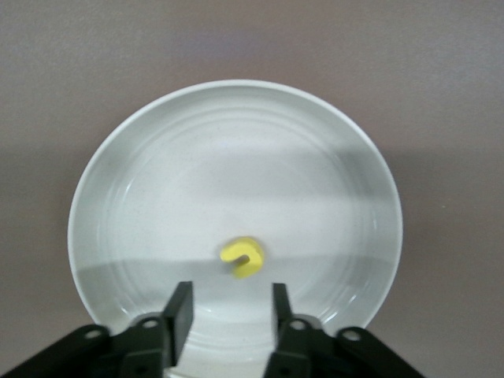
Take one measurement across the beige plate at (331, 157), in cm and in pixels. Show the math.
True span ≈ 19.4 cm
Opposite edges: (81, 298), (381, 156)
Apparent span = √((381 − 81)² + (298 − 156)²) = 332 px
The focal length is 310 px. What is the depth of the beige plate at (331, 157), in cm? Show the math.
Depth = focal length × true span / apparent span = 310 × 19.4 / 332 = 18.1 cm
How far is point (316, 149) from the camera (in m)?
0.186
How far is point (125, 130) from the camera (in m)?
0.160
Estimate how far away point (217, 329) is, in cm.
21.7
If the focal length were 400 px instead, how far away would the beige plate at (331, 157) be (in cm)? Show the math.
Depth = focal length × true span / apparent span = 400 × 19.4 / 332 = 23.4 cm
